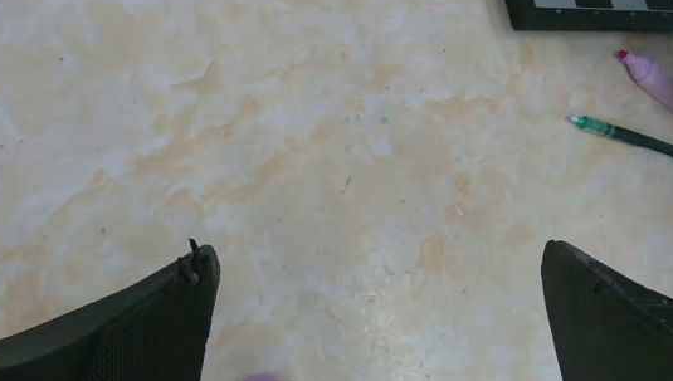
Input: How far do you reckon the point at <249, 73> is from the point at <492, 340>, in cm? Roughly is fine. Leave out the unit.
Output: 20
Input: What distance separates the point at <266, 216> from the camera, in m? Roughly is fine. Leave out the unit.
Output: 0.28
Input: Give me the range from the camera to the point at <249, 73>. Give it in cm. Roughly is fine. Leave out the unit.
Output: 30
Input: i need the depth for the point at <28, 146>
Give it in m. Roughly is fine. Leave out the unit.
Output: 0.26
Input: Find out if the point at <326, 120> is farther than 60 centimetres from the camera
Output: nope
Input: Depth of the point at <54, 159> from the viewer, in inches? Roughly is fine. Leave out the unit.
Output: 10
